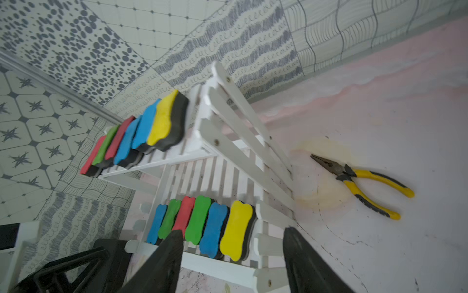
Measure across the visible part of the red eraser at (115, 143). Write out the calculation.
Actual size ≈ 7.2 cm
Opposite edges: (107, 159), (130, 116)
Size in pixels = √((130 - 107)² + (159 - 116)²) = 49 px
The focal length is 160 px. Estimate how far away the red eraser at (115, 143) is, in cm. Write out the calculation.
Distance from the camera = focal length · actual size / size in pixels = 160 · 7.2 / 49 = 23.5 cm
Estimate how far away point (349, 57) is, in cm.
44.1
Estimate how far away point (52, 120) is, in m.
0.611
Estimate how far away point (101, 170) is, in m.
0.281
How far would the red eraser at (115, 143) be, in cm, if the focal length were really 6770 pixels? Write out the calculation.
Distance from the camera = focal length · actual size / size in pixels = 6770 · 7.2 / 49 = 994.8 cm
